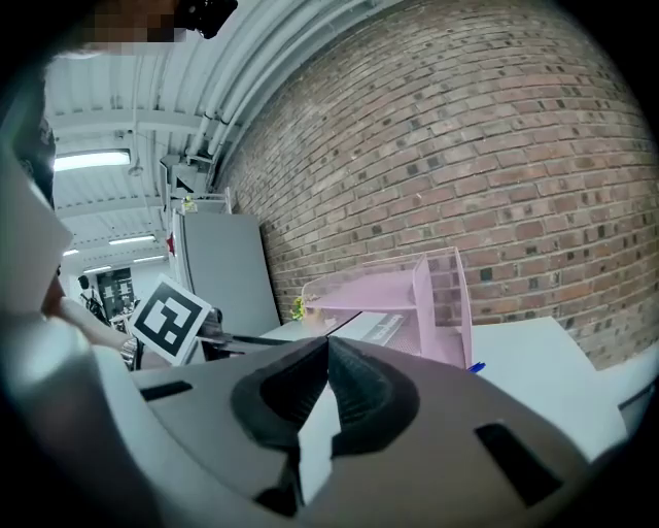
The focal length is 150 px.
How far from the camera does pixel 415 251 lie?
20.33 inches

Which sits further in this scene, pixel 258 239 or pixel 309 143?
pixel 258 239

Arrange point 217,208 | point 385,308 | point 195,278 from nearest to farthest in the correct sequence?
point 385,308 → point 195,278 → point 217,208

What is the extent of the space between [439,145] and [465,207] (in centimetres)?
23.2

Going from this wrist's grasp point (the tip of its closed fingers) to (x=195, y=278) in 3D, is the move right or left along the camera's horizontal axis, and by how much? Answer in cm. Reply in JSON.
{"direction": "left", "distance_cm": 70.3}

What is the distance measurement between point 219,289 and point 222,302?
78 mm

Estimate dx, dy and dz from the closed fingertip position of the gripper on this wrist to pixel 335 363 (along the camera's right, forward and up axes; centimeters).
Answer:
(1.1, -1.7, -1.2)

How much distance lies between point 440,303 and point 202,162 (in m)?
2.574

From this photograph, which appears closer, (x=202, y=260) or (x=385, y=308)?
(x=385, y=308)

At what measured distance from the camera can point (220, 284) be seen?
2.551ft

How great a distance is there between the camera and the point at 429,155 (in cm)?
42.0

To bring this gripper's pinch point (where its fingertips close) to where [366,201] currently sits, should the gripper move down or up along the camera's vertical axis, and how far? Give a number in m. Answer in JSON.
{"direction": "up", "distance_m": 0.300}

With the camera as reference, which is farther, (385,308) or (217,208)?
(217,208)

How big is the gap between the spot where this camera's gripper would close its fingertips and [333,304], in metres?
0.191

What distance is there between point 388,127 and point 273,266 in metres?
1.057

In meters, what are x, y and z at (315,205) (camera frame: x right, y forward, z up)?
(-0.071, 0.768, 0.289)

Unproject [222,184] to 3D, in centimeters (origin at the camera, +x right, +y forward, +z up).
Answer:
(-137.1, 165.2, 100.5)

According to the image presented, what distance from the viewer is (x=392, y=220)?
0.550 meters

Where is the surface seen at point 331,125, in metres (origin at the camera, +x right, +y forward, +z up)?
(0.008, 0.626, 0.679)

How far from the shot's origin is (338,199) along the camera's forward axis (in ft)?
2.238

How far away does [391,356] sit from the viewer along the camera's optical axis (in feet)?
0.236

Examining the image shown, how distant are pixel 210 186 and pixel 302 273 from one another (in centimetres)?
216.6

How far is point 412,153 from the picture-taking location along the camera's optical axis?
1.489ft

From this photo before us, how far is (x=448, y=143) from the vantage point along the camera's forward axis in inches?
14.58

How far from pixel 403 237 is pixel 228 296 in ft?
3.089

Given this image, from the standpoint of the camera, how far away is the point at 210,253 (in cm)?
75.3

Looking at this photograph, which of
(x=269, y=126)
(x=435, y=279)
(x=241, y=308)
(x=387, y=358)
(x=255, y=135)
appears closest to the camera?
(x=387, y=358)
